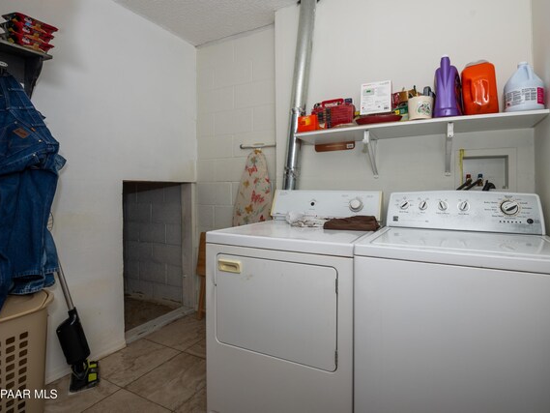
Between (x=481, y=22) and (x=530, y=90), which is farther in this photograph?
(x=481, y=22)

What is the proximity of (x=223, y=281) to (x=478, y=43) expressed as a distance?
178cm

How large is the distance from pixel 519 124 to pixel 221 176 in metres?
2.00

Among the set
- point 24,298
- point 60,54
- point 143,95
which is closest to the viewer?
point 24,298

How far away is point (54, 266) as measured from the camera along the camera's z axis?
156 centimetres

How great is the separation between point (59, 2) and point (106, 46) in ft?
1.05

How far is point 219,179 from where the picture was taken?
2.65m

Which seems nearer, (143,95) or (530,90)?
(530,90)

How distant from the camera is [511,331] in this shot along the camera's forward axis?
2.87 feet

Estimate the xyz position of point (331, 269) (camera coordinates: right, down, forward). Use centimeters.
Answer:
(20, 23, 112)

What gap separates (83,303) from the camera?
75.7 inches

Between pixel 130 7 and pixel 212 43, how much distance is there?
0.69 meters

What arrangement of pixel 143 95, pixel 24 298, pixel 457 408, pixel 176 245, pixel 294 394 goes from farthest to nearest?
pixel 176 245
pixel 143 95
pixel 24 298
pixel 294 394
pixel 457 408

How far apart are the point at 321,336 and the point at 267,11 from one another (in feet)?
7.11

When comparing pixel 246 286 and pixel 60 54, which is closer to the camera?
pixel 246 286

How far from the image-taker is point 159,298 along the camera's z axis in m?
3.01

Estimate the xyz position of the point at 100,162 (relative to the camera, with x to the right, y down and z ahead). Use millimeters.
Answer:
(-1149, -285, 1995)

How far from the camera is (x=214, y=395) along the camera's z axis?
1.40m

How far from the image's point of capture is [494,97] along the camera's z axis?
1431 mm

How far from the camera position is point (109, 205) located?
2.06 meters

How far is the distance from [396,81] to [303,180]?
82 cm

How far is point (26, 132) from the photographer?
1403 mm

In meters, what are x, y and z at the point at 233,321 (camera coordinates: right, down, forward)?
(-0.18, 0.50, 1.32)
